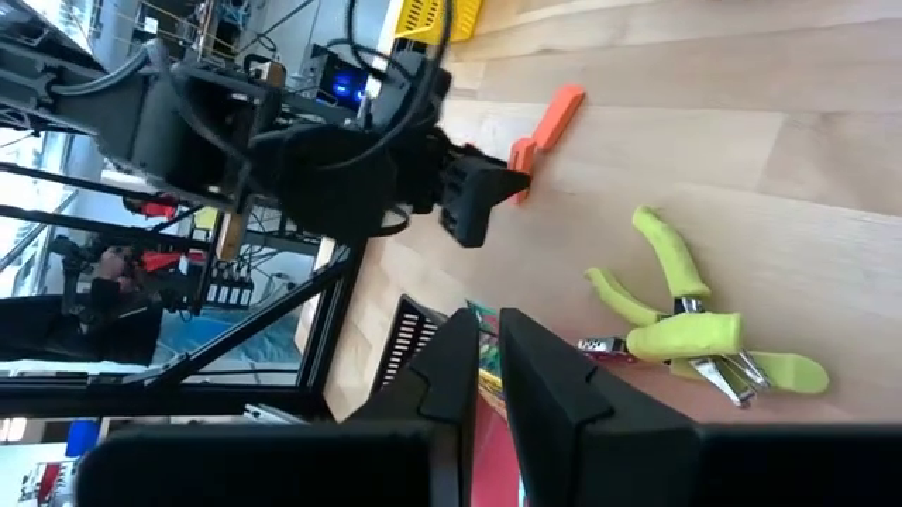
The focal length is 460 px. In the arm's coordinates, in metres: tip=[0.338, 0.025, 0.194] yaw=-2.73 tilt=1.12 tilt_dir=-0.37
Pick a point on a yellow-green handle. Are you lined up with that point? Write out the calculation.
Yellow-green handle: at (687, 286)
Going straight down, the gripper lands at: (816, 366)
Offset right in the image ≈ -0.049 m
Offset up in the image ≈ 0.048 m
Image right, in the arm's axes = (cos(yaw), sin(yaw)) = (cos(-2.73), sin(-2.73)) = (-0.916, -0.400)
Image up, in the arm's axes = (-sin(yaw), cos(yaw)) = (0.400, -0.916)
Move = offset right · image right + offset up · image up = -0.049 · (-0.916, -0.400) + 0.048 · (0.400, -0.916) = (0.064, -0.024) m
Goal = tip + move = (0.338, 0.025) + (0.064, -0.024) = (0.402, 0.001) m
Length of the move = √(0.064² + (-0.024)²) = 0.068 m
Lined up (within 0.02 m)? 0.068 ≥ 0.02, so no
